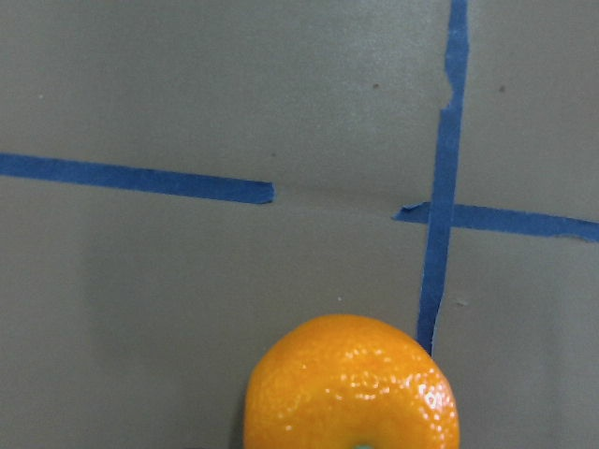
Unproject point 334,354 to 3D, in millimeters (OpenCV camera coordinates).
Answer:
(11, 41, 136)

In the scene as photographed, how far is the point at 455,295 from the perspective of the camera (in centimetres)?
18.6

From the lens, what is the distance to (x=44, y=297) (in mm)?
183

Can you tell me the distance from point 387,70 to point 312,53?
34 mm

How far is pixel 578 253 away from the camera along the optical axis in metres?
0.188

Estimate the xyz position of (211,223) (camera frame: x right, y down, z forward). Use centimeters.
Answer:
(-3.8, 0.0, 18.6)

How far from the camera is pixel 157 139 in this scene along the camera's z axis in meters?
0.187

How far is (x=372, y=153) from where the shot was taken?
0.188 meters

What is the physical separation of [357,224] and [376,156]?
0.102 feet

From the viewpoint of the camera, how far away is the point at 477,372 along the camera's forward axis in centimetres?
18.5

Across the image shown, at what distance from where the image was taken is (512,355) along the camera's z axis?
18.6 cm

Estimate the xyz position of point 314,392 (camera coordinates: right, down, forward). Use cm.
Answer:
(0.4, 5.1, 13.0)

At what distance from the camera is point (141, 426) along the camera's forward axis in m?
0.182

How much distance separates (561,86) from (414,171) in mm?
76

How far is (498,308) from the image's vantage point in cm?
18.7

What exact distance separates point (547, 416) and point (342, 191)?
0.431 feet

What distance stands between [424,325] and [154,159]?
136 millimetres

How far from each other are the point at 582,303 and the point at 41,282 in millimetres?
233
